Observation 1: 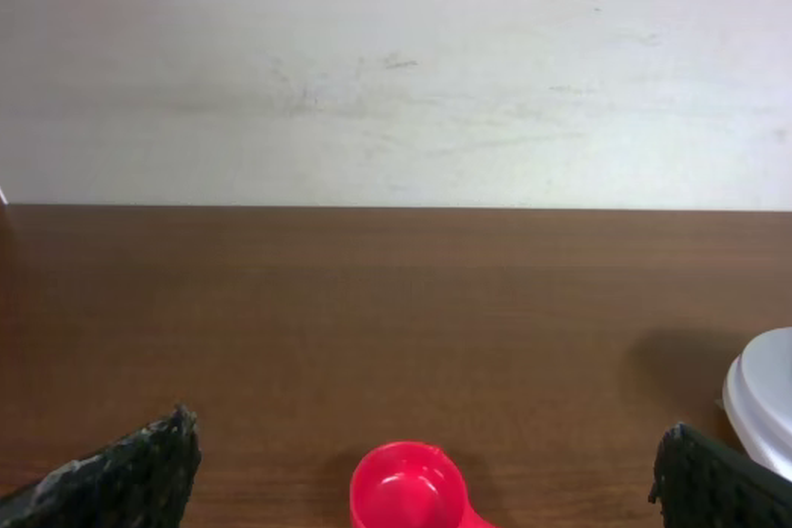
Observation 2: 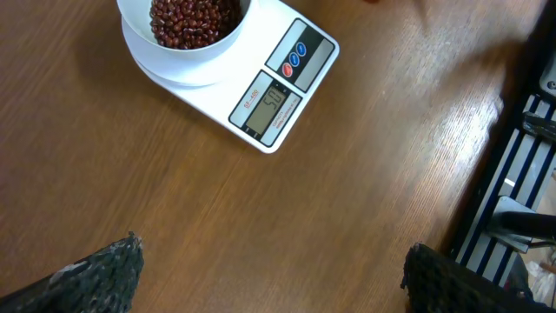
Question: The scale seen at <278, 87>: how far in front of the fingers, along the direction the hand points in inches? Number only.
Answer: 9.5

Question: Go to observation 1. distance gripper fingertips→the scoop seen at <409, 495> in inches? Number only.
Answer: 7.5

